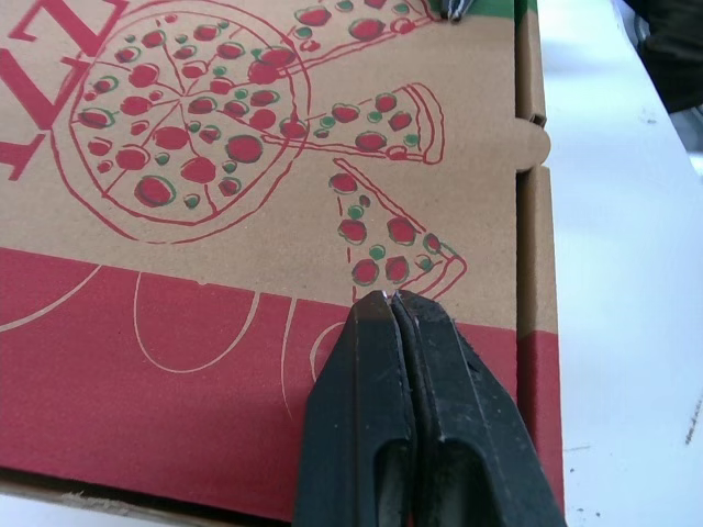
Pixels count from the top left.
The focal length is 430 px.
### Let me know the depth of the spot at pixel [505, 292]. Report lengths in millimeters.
Around 107 mm.

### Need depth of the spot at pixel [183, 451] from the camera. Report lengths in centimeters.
Its depth is about 8.8 cm.

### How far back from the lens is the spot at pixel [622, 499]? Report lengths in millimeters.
The spot at pixel [622, 499] sits about 133 mm away.

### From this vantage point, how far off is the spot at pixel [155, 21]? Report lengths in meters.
Somewhere near 0.149 m.

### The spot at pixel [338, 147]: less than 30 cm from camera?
Yes

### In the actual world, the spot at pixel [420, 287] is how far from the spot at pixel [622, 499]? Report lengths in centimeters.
9.7 cm or so.

